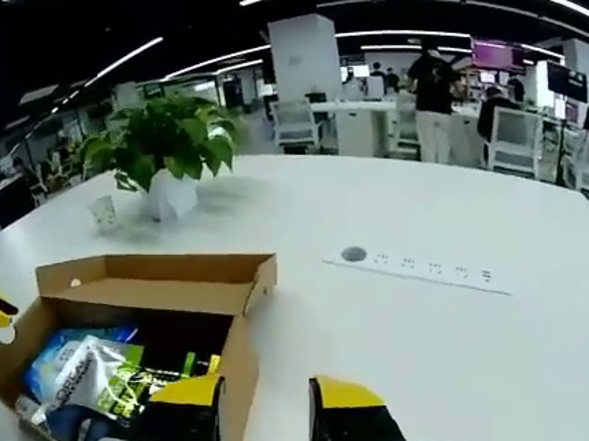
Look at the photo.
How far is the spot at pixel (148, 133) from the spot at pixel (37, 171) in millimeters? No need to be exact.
5656 millimetres
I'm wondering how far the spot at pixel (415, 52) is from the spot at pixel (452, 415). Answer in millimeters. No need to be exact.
6690 millimetres
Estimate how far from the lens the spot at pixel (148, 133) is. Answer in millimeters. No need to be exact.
521 millimetres
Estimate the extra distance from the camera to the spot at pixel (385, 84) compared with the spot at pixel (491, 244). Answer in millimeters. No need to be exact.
4767 millimetres
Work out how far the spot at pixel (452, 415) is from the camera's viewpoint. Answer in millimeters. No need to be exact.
191 millimetres
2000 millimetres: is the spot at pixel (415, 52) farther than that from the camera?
yes
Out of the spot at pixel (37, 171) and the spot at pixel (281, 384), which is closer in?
the spot at pixel (281, 384)
